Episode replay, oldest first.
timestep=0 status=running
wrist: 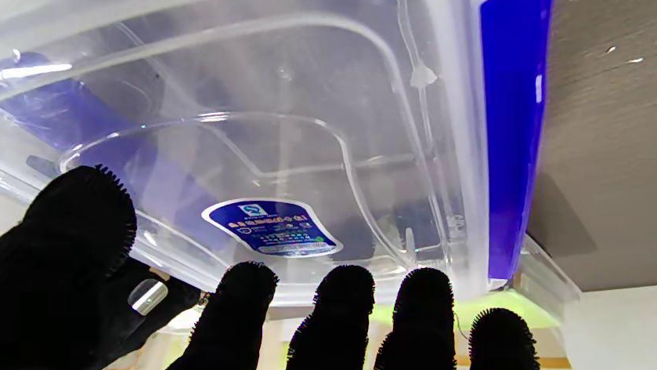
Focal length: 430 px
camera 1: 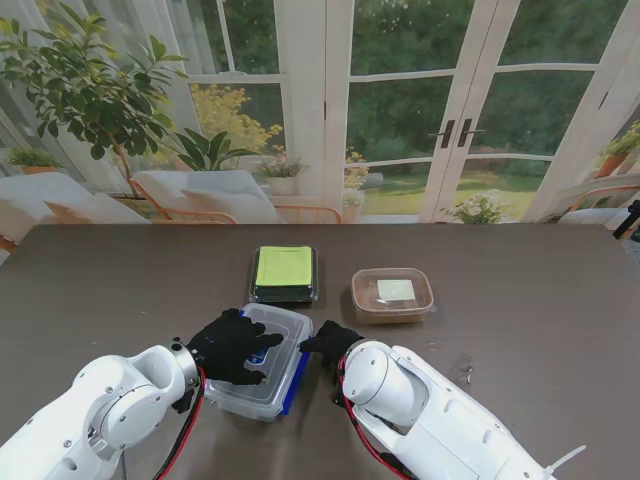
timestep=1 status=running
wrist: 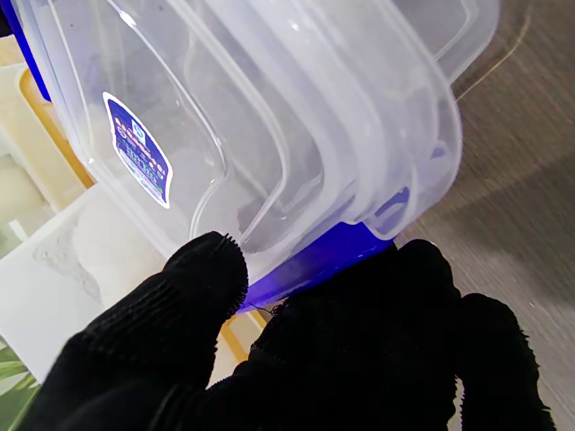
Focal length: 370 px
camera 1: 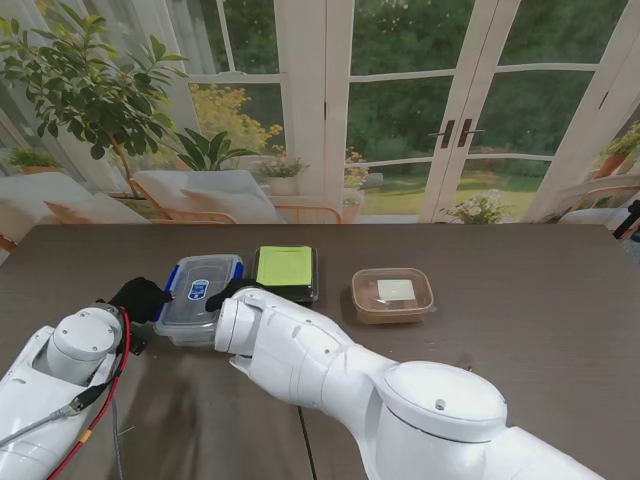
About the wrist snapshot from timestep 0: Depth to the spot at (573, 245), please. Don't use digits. Thirty-six centimetres.
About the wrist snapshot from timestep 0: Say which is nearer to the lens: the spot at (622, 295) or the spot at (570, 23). The spot at (570, 23).
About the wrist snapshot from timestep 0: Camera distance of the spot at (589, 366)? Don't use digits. Forty-four centimetres.
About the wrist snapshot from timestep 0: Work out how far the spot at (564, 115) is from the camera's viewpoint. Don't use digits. Twenty centimetres.
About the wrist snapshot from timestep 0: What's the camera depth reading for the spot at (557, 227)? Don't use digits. Thirty-three centimetres.
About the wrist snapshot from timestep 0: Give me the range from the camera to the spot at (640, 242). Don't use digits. Thirty-five centimetres.
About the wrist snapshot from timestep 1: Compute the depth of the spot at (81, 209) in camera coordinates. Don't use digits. Thirty-nine centimetres.
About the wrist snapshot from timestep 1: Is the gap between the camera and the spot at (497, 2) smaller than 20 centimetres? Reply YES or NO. YES.
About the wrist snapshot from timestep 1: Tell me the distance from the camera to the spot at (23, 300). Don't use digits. Thirty-three centimetres.
